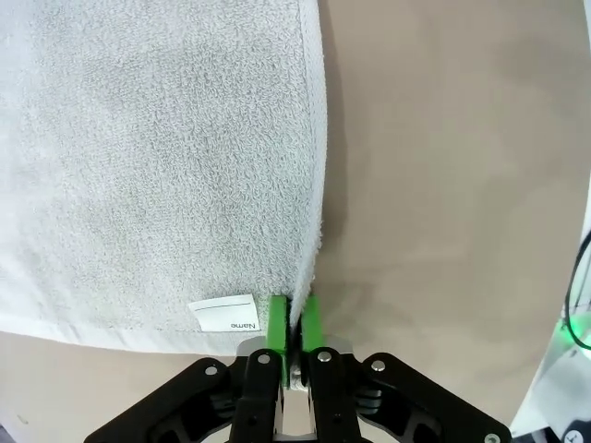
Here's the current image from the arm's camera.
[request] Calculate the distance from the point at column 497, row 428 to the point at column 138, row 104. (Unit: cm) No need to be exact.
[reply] 17 cm
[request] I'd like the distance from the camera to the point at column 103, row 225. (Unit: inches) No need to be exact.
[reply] 6 in
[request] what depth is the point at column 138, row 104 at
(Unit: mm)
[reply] 127 mm
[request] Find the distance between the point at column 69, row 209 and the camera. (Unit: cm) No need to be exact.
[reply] 15 cm
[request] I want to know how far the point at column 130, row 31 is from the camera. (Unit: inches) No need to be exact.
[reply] 5 in
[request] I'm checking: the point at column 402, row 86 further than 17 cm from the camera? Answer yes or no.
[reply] No
